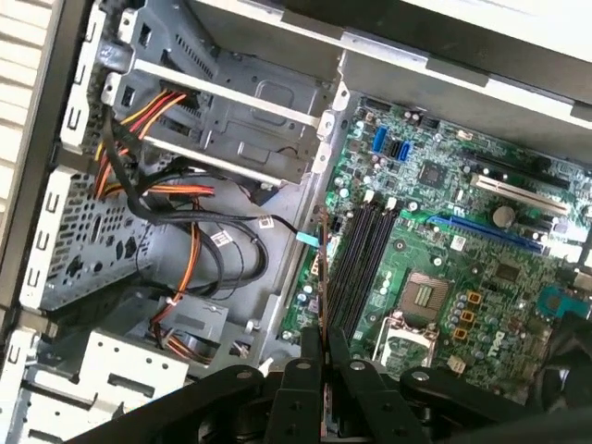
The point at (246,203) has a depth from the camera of 354 mm.
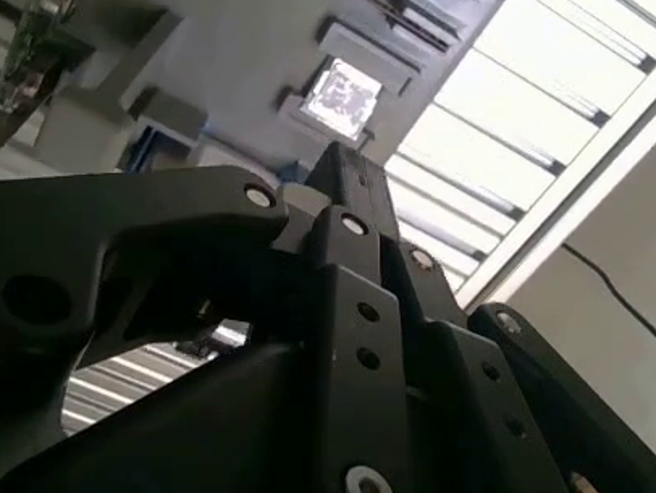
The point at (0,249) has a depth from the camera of 72 mm.
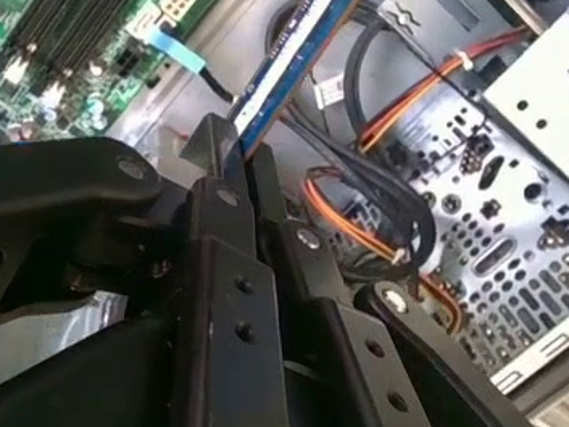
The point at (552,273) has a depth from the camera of 270 mm.
